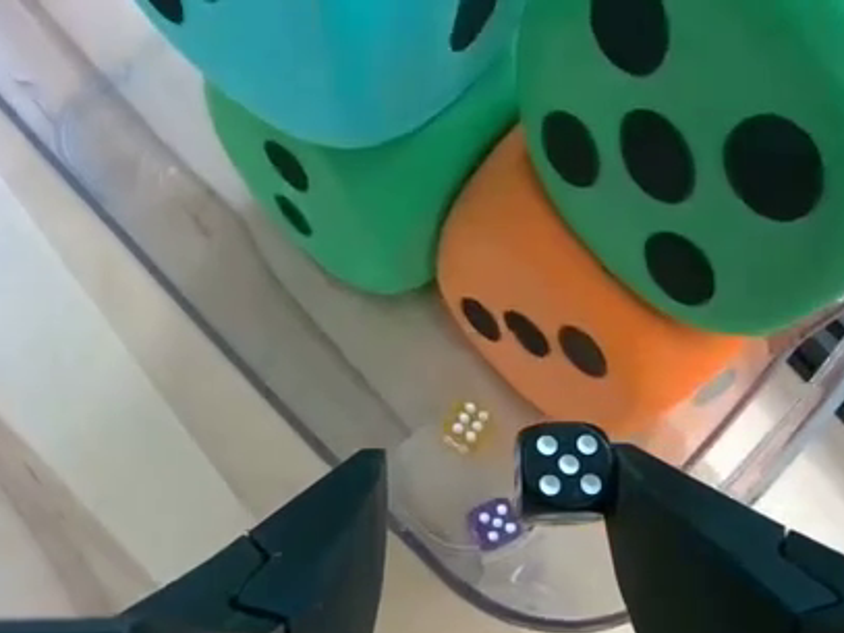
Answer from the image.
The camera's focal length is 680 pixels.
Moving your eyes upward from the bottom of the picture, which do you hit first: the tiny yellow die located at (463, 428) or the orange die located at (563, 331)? the tiny yellow die
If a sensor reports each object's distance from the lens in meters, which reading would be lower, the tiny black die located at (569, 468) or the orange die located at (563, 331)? the tiny black die
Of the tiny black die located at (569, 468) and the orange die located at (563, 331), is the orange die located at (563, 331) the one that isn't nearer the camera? yes
